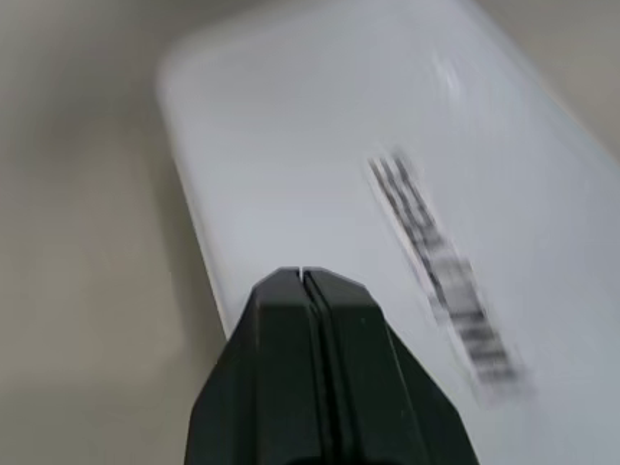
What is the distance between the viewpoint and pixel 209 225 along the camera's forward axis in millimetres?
123

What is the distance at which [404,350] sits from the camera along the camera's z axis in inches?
2.80

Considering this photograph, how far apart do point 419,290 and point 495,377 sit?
0.02 m

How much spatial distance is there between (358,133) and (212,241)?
0.04 m

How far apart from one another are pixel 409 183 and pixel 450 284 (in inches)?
0.94

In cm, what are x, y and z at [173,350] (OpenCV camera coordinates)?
(-3.0, 2.6, 12.0)

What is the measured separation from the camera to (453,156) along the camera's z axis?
0.382 feet

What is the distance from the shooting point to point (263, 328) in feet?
0.22

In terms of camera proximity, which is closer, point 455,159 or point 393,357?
point 393,357

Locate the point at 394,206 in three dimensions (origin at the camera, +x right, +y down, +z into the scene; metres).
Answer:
(0.016, -0.005, 0.112)

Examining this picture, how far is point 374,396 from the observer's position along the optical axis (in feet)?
0.20

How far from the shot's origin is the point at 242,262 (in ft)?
0.38

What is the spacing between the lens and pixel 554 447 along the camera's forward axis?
0.09 meters

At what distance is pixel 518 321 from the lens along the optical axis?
9.7 cm

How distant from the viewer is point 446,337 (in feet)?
0.32

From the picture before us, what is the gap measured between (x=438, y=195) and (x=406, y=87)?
30 mm

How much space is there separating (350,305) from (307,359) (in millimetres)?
11

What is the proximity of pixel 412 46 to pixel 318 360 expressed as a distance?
9.2cm

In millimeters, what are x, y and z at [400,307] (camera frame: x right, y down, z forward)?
(15, 13, 99)
